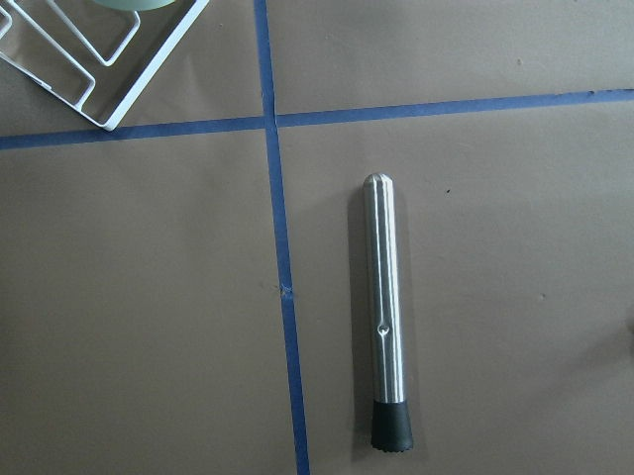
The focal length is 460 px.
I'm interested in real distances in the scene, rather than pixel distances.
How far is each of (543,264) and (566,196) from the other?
59 millimetres

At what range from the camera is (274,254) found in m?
0.360

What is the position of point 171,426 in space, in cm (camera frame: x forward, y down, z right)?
(35.3, 14.3, -11.2)

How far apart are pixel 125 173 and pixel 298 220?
0.137 m

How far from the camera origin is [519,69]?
374mm

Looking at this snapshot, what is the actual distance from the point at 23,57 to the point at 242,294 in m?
0.245

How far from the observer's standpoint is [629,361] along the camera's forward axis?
14.84 inches

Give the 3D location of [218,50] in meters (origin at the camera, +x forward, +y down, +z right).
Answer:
(0.359, -0.148, -0.077)

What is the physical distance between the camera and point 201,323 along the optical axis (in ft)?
1.166

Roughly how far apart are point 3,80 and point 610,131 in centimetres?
48.2

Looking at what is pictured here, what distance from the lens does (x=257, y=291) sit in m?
0.359

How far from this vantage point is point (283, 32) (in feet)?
1.188

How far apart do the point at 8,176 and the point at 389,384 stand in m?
0.327

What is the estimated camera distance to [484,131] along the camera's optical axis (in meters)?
0.372

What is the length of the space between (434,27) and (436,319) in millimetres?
234

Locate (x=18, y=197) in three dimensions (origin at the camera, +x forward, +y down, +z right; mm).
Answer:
(347, -32, -226)

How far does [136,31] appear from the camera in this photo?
1.158 ft

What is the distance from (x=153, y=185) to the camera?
0.354 m
